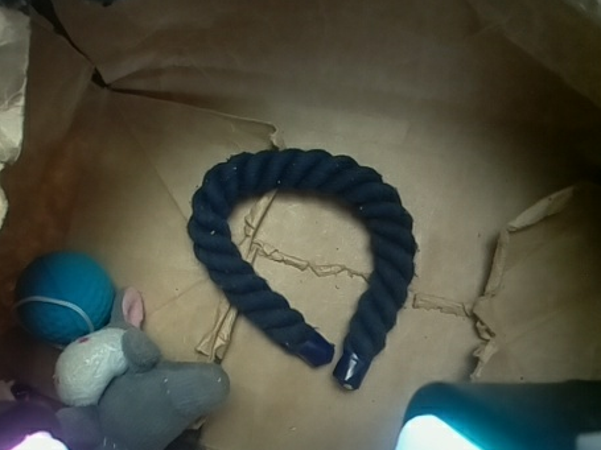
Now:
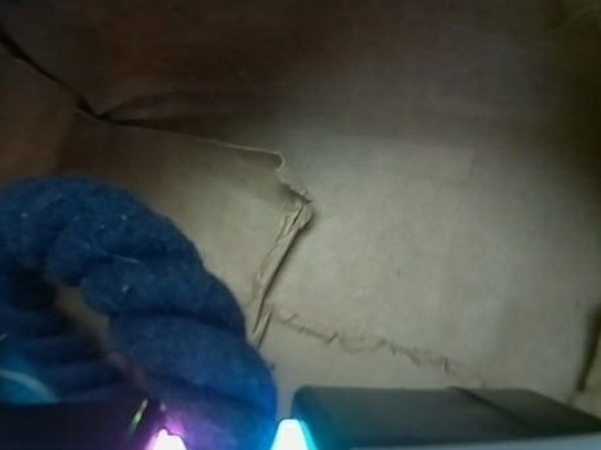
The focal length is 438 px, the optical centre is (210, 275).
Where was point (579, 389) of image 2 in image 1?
[481, 296]
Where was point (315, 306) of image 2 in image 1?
[290, 243]
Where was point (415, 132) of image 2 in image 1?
[365, 107]
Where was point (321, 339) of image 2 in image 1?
[297, 267]
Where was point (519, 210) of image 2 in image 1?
[439, 167]
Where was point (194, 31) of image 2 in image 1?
[201, 19]
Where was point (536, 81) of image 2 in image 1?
[455, 72]
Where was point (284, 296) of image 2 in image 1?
[266, 235]
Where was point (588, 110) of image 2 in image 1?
[491, 94]
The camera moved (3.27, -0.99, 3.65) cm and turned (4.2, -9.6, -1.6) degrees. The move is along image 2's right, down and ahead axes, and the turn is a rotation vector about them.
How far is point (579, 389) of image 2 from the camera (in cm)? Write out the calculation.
In image 1: (481, 296)
Lens distortion: too large to triangulate
Estimated depth ≈ 12.5 cm
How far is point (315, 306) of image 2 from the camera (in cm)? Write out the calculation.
In image 1: (290, 243)
Lens distortion: small
Corrected for the turn = (290, 243) rotated by (-4.2, 9.6, 1.6) degrees = (369, 278)
Parallax in x = 369 − 315 = 54 px
Pixels from centre = 369 − 210 = 159 px
Depth = (focal length × move right − pixels from centre × move ahead) / parallax = (438 × 3.27 − 159 × 3.65) / 54 = (1432.26 − 580.35) / 54 = 851.91 / 54 = 15.8 cm
